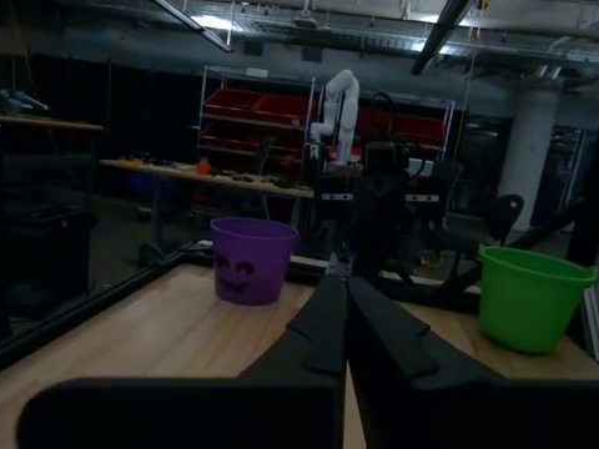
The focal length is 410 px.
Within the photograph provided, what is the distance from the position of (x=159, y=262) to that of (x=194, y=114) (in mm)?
3973

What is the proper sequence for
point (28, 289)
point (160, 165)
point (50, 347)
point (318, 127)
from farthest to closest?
point (160, 165)
point (318, 127)
point (28, 289)
point (50, 347)

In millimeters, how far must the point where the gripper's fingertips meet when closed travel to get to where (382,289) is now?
676

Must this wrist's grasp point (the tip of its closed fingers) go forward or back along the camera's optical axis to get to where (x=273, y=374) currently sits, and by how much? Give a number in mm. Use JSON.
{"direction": "back", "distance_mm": 50}

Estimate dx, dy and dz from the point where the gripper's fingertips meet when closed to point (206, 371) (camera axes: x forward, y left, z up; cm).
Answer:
(34.6, 11.8, -14.5)

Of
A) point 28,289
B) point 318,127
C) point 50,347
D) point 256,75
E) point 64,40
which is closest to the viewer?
point 50,347

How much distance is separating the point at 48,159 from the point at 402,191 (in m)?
3.199

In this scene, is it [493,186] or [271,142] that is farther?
[493,186]

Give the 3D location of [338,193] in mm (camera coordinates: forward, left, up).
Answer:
(601, -59, 45)

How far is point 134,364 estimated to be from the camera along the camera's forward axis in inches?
17.73

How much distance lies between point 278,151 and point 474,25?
2451 millimetres

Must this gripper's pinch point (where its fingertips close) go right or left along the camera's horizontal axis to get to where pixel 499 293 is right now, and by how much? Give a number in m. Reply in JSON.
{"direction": "right", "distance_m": 0.286}

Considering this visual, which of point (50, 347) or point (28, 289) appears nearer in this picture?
point (50, 347)

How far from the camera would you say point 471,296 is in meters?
0.751

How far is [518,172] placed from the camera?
4.827m

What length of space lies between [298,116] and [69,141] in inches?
77.43

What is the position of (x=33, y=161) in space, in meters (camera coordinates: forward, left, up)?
(2.937, 1.901, 0.450)

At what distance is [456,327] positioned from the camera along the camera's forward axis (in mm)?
657

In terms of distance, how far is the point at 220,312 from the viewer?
611 millimetres

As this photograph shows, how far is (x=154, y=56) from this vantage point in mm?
4644

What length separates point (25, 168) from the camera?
291.9cm

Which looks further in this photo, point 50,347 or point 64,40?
point 64,40

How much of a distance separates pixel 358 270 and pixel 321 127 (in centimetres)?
205.6

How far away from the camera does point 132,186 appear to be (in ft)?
14.530

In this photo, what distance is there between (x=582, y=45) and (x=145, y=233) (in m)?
5.124

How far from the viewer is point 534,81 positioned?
15.502 ft

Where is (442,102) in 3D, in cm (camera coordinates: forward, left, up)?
(454.2, -162.7, 138.4)
